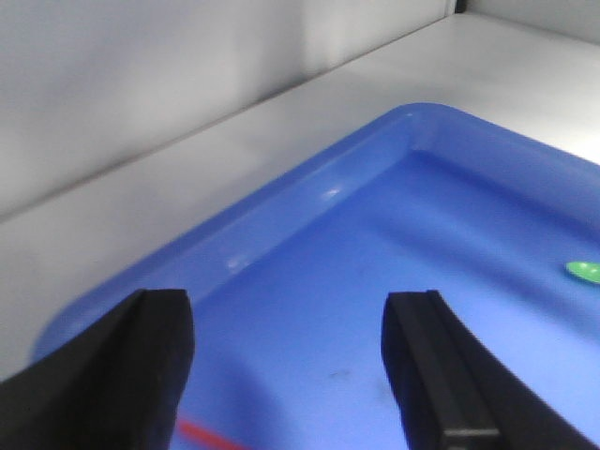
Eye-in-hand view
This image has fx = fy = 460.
Question: Is the spot at [532, 30] nearer than 100 cm to the camera or not? (Y/N)
Answer: Y.

Question: Can you tell how far the spot at [512, 323] is from the camera (cm)? Number only.
Answer: 24

Question: Quick one: depth of the spot at [219, 421] (cm)? Number only.
Answer: 21

Question: What is the depth value of the spot at [243, 157] (cm)? Number only.
Answer: 38

Question: What is the distance between the spot at [173, 194] and the spot at [46, 192], measured point to point (cm)? Number only.
Answer: 10

Question: What is the distance between the camera and the spot at [378, 220] (cm)? Number only.
Answer: 30

Question: Judging from the image, how far is the spot at [378, 220] from the spot at [512, 323] (cm)? Number only.
Answer: 10

Question: I need the actual distance from the spot at [219, 421] to the spot at [243, 157], not the on-screen one. Report lengths in cm. Number only.
Answer: 21

